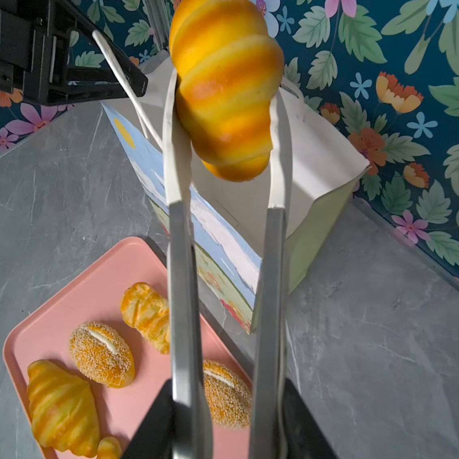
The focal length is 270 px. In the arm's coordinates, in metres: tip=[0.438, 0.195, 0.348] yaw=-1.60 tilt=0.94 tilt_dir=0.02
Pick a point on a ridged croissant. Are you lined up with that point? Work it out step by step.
Ridged croissant: pixel (65, 421)
Where the gripper would land if it went straight down: (223, 392)
Gap right in the image ≈ -0.226 m
Gap up in the image ≈ -0.037 m
Image right, in the arm's axes = (cos(yaw), sin(yaw)) = (cos(-1.60), sin(-1.60)) = (-0.029, -1.000)
Image up, in the arm's axes = (-sin(yaw), cos(yaw)) = (1.000, -0.029)
Move = gap right × image right + gap up × image up = -0.226 × (-0.029, -1.000) + (-0.037) × (1.000, -0.029) = (-0.030, 0.227) m
Goal = tip + move = (0.438, 0.195) + (-0.030, 0.227) = (0.408, 0.422) m
Distance to move = √((-0.030)² + 0.227²) = 0.229 m
Lined up (within 0.02 m)? 0.229 ≥ 0.02, so no
